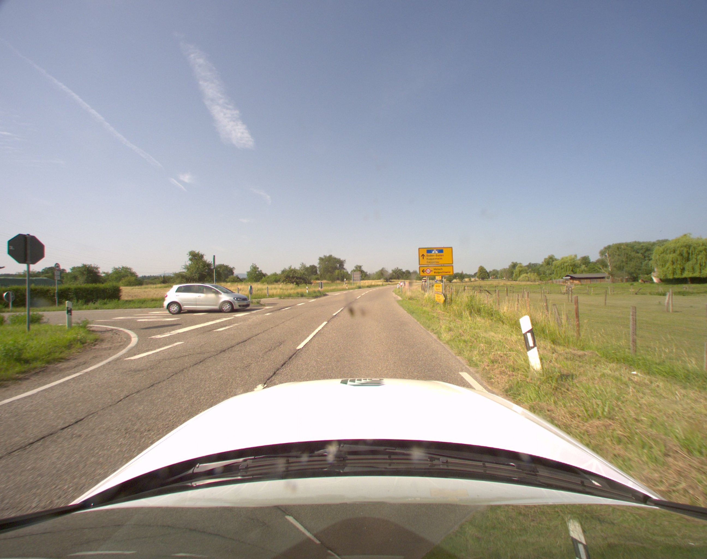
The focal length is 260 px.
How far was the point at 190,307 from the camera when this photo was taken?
13.6 meters

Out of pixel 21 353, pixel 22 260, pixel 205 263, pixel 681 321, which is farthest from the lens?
pixel 205 263

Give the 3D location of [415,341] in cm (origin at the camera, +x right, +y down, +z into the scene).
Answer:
(144, 157, 662)

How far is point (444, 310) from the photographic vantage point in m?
12.7

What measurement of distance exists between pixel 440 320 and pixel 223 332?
25.4ft

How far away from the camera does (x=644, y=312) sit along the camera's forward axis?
18643 millimetres

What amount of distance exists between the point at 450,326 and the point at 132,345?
8.81 m

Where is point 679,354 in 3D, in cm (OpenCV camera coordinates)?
(989, 232, 815)

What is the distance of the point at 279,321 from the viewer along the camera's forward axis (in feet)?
34.2

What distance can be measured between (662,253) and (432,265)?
93658 millimetres

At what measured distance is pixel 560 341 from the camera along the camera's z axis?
7.99 metres

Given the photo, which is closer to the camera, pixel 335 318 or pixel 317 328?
pixel 317 328

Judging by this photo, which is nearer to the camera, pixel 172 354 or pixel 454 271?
pixel 172 354

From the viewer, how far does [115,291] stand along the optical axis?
75.2 ft

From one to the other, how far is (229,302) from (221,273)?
53.4 meters

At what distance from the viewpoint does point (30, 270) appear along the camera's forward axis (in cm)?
819

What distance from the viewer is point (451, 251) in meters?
20.6

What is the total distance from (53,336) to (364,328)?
884 centimetres

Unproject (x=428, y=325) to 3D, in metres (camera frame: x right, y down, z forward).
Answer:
(2.29, 1.55, 8.66)

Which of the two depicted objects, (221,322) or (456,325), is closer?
(456,325)

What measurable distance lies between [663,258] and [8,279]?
150188mm

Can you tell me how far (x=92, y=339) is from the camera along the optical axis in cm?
757

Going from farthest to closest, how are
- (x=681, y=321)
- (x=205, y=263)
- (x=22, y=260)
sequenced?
(x=205, y=263) > (x=681, y=321) > (x=22, y=260)
